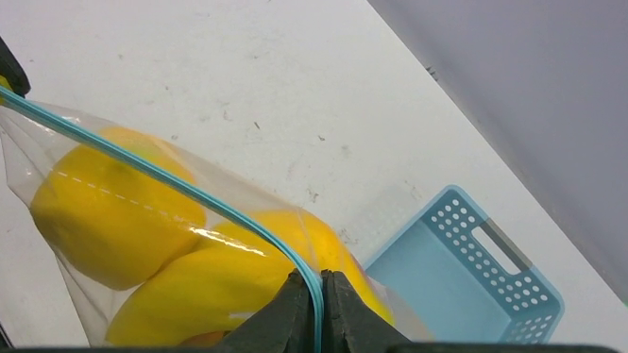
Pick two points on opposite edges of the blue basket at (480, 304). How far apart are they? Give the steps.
Actual size: about 15.0 cm
Edge pixels: (429, 329), (514, 245)
Size in pixels = sqrt((514 - 429)^2 + (329 - 245)^2) = 120 px
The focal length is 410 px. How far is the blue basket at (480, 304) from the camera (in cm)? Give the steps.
Distance = focal length * actual size / size in pixels = 410 * 15.0 / 120 = 51.2 cm
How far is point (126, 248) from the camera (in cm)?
15.8
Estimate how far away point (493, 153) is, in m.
0.704
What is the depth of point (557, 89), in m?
0.621
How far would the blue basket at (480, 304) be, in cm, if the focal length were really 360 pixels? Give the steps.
Distance = focal length * actual size / size in pixels = 360 * 15.0 / 120 = 45.0 cm
